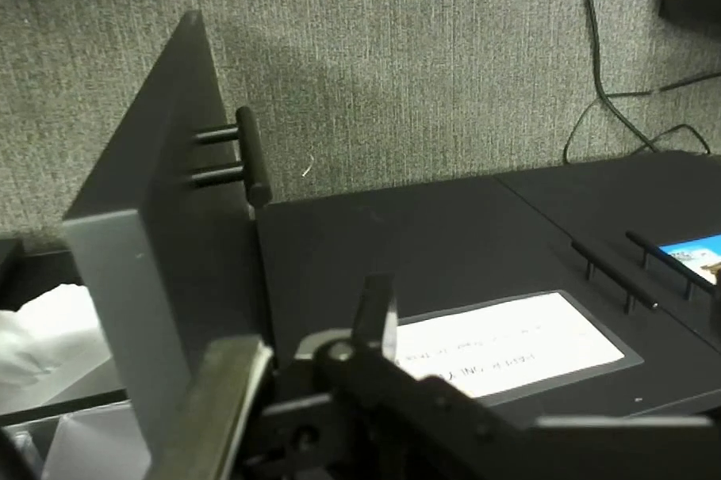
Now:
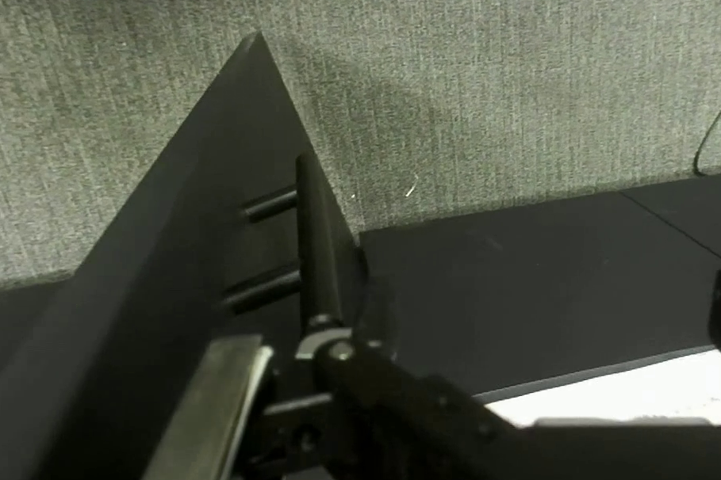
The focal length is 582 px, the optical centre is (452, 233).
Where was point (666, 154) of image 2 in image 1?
[539, 145]
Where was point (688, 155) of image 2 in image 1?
[559, 147]
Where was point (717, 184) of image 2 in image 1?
[575, 171]
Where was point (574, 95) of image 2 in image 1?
[457, 89]
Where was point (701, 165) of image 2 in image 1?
[569, 156]
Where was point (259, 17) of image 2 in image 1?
[162, 2]
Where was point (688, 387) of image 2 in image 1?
[507, 323]
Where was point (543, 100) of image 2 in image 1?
[430, 93]
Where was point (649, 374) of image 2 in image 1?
[479, 314]
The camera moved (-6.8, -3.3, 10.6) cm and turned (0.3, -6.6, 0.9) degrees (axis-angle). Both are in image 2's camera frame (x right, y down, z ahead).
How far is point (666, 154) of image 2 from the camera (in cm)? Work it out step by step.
Match in image 1: (539, 145)
Lens distortion: small
Corrected for the turn = (539, 145) rotated by (-0.3, 6.6, -0.9) degrees = (608, 144)
Parallax in x = 608 - 666 = -58 px
Pixels from centre = 608 - 452 = 156 px
Depth = (focal length * move right - pixels from centre * move ahead) / parallax = (582 * (-6.8) - 156 * 10.6) / (-58) = (-3957.6 - 1653.6) / (-58) = -5611.2 / (-58) = 96.7 cm
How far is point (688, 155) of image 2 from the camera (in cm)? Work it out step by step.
Match in image 1: (559, 147)
Lens distortion: small
Corrected for the turn = (559, 147) rotated by (-0.3, 6.6, -0.9) degrees = (629, 145)
Parallax in x = 629 - 688 = -59 px
Pixels from centre = 629 - 452 = 177 px
Depth = (focal length * move right - pixels from centre * move ahead) / parallax = (582 * (-6.8) - 177 * 10.6) / (-59) = (-3957.6 - 1876.2) / (-59) = -5833.8 / (-59) = 98.9 cm
